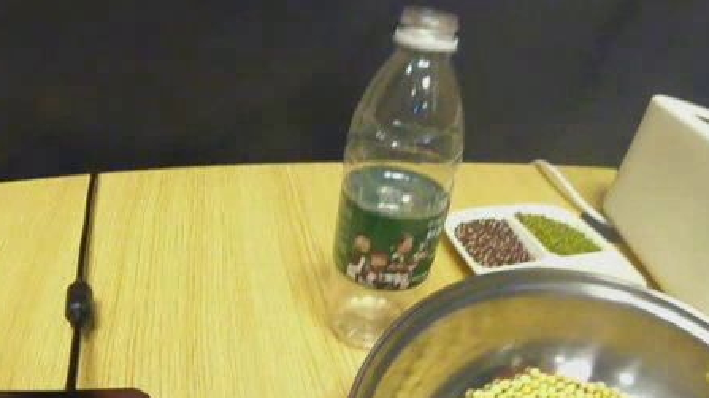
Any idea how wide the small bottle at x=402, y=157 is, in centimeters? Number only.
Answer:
5.8
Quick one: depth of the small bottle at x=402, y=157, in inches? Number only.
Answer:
9.7
